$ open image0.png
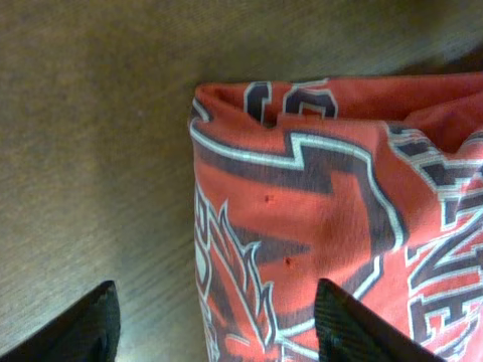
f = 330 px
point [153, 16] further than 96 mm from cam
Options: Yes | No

Yes

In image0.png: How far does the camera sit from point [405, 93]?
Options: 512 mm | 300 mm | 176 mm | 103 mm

176 mm

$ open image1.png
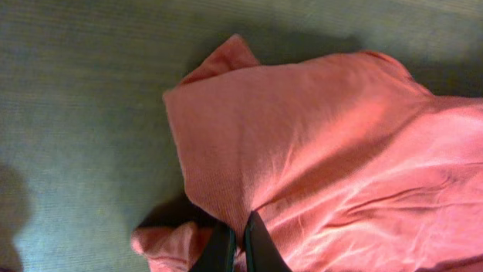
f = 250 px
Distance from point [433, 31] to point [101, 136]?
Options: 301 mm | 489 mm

301 mm

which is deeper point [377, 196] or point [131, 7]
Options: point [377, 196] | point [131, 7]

point [377, 196]

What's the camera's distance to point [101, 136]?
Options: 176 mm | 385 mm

176 mm

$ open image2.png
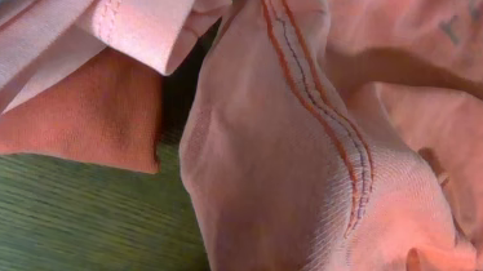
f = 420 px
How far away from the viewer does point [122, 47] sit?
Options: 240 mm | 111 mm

111 mm

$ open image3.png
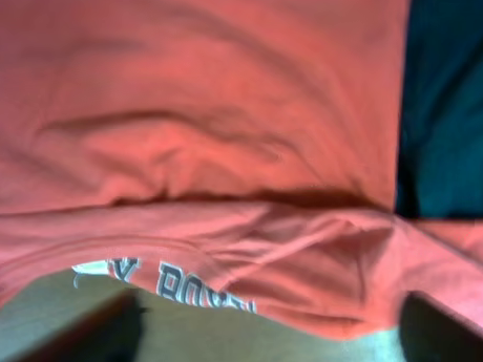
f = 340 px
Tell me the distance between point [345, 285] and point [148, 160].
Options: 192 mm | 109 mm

192 mm

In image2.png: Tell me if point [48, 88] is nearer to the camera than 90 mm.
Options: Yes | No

No

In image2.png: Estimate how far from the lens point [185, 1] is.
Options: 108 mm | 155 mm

108 mm

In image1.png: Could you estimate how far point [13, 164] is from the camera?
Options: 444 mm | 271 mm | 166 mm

166 mm

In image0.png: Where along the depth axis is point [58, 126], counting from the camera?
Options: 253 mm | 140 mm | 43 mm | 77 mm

140 mm

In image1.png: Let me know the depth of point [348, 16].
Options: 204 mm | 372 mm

204 mm

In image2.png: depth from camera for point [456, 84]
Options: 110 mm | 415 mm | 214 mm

214 mm

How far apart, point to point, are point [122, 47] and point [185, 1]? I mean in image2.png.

20 mm

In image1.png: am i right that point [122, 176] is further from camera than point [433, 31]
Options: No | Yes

No

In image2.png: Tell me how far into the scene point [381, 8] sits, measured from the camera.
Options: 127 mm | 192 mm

192 mm

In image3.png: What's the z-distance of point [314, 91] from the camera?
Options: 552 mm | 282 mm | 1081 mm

282 mm

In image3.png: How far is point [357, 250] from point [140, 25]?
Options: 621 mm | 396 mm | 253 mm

253 mm

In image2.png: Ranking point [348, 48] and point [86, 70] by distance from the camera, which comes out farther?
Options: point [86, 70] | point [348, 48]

point [348, 48]

